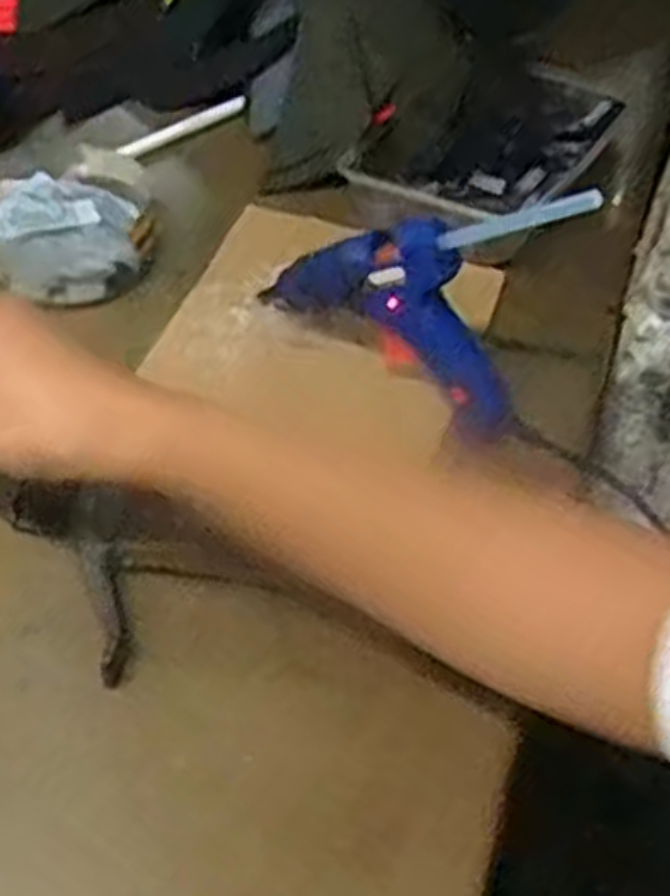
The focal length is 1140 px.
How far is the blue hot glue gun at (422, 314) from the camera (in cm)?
53.2
